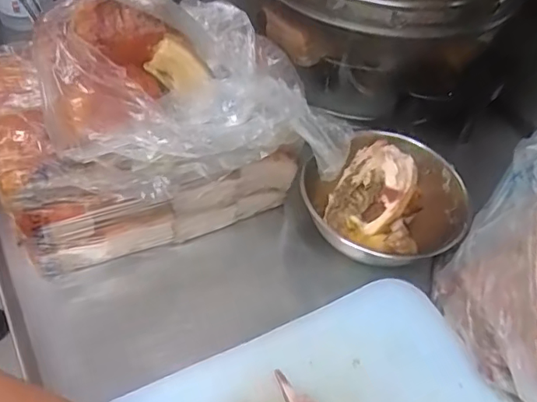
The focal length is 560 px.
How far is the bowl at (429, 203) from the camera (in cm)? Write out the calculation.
Opposite edges: (302, 198), (469, 198)
Physical span ≈ 17.5 cm
Apparent span = 469 − 302 = 167 px
Distance = focal length × physical span ÷ apparent span = 560 × 17.5 ÷ 167 = 58.7 cm
